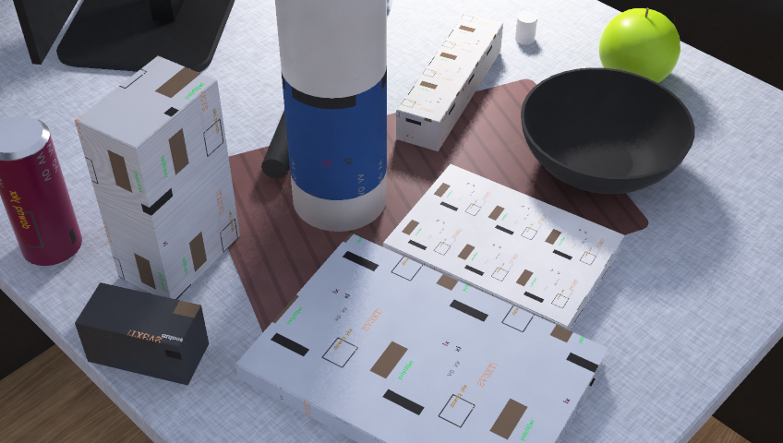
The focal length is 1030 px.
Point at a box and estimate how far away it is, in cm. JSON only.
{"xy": [143, 333], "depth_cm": 78.9}
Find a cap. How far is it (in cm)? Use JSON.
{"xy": [525, 28], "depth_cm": 112.3}
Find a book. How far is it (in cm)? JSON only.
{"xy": [507, 245], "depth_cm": 90.2}
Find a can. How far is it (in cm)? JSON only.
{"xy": [36, 193], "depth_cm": 84.1}
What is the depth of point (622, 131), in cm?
102.3
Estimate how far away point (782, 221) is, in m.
0.948
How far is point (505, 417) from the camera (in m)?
0.774
